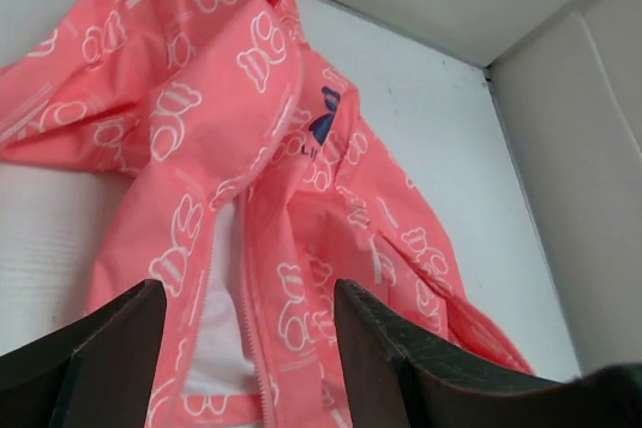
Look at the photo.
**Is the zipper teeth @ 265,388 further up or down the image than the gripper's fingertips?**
Down.

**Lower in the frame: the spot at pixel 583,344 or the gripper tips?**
The spot at pixel 583,344.

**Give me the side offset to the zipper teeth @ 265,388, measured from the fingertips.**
Right: 0.007 metres.

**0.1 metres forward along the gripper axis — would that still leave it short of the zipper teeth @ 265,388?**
No.

